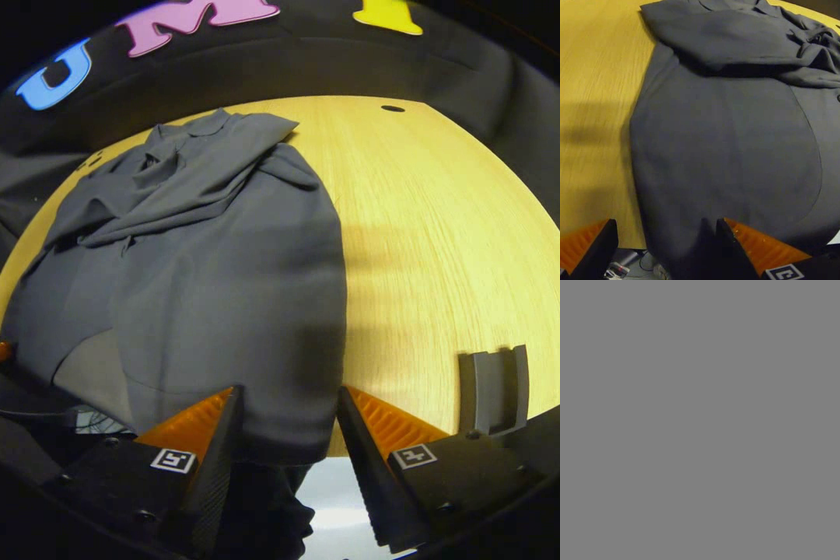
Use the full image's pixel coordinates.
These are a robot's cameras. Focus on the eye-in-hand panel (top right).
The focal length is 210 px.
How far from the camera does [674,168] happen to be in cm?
16.9

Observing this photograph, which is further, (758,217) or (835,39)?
(835,39)

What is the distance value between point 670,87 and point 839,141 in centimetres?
21.2

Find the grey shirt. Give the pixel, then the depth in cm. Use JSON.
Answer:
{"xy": [748, 152], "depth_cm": 18.9}

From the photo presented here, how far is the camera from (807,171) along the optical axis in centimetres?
18.9

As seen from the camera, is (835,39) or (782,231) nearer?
(782,231)

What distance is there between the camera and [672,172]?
0.167 metres

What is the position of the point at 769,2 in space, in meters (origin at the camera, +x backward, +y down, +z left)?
(-0.536, -0.505, -0.256)

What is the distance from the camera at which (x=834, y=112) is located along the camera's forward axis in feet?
0.781

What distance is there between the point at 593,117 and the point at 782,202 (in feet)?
0.649

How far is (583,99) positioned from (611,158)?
0.089 meters

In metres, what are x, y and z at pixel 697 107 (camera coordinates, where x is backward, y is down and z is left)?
(-0.206, -0.036, 0.002)

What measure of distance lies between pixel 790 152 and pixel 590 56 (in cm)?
28.0

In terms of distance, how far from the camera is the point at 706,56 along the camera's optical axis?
0.722 feet

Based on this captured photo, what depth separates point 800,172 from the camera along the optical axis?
7.35 inches

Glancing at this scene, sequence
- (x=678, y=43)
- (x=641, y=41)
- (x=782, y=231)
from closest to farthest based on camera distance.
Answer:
(x=782, y=231) → (x=678, y=43) → (x=641, y=41)

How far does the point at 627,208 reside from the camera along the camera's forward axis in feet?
0.486

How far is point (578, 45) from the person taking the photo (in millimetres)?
252
